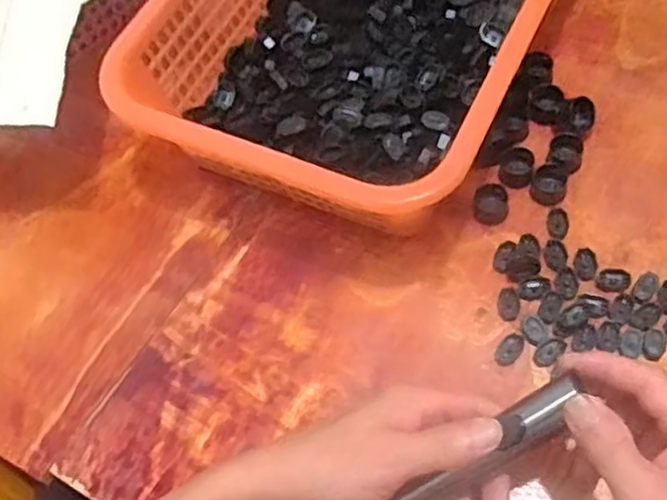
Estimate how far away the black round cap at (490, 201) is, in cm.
48.7
